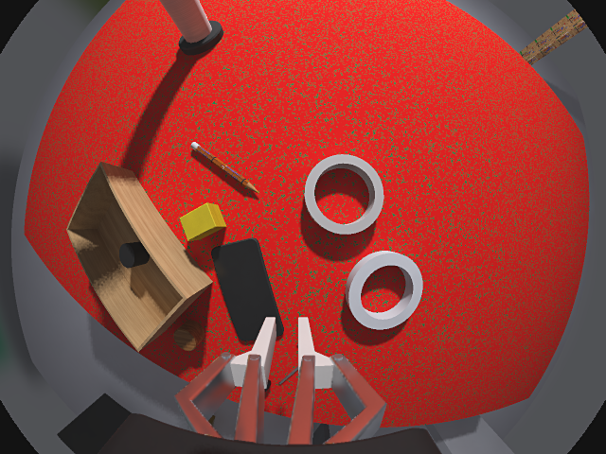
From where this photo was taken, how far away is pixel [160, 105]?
About 28.0 cm.
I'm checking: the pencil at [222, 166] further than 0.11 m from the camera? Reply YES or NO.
YES.
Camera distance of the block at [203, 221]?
About 24.5 cm.
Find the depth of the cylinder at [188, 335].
About 24.9 cm.
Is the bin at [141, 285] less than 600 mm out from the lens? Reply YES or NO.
YES.
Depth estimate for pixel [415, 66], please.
About 27.8 cm.
